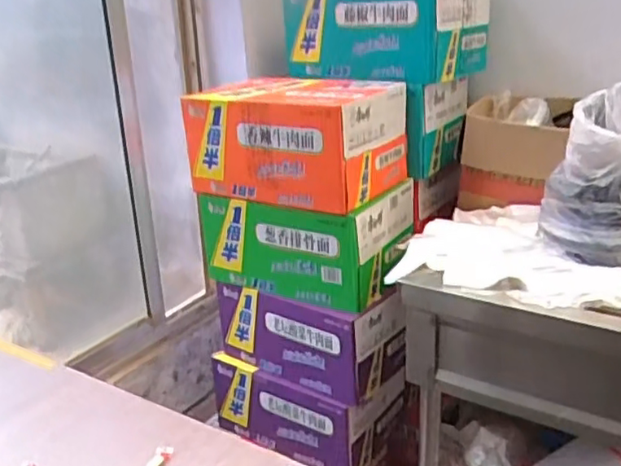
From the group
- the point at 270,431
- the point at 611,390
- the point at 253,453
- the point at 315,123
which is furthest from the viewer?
the point at 270,431

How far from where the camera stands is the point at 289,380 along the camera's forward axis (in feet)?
4.91

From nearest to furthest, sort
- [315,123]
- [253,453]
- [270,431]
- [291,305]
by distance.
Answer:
1. [253,453]
2. [315,123]
3. [291,305]
4. [270,431]

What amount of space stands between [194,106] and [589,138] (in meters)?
0.80

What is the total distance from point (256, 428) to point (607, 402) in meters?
0.87

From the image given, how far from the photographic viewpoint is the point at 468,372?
1198mm

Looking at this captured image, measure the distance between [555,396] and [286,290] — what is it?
0.59 meters

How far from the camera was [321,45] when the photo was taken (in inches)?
58.75

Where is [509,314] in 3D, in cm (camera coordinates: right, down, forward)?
(34.9, 14.3, 111.0)

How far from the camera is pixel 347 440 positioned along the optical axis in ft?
4.85

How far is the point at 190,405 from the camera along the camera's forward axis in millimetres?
1865

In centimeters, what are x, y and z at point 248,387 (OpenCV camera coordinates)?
(-15.4, 38.5, 158.0)

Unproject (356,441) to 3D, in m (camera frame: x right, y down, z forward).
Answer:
(0.110, 0.491, 1.497)

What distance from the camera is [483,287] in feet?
3.77

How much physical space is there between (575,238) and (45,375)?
3.099ft

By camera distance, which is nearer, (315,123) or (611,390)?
(611,390)

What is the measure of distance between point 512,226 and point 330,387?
53.9 cm

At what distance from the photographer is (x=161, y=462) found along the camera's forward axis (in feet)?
2.60

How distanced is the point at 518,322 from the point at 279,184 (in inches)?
21.42

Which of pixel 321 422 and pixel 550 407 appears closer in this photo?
pixel 550 407

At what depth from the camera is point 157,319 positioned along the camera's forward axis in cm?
170.3

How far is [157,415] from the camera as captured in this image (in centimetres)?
87.9

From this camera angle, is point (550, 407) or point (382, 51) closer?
point (550, 407)
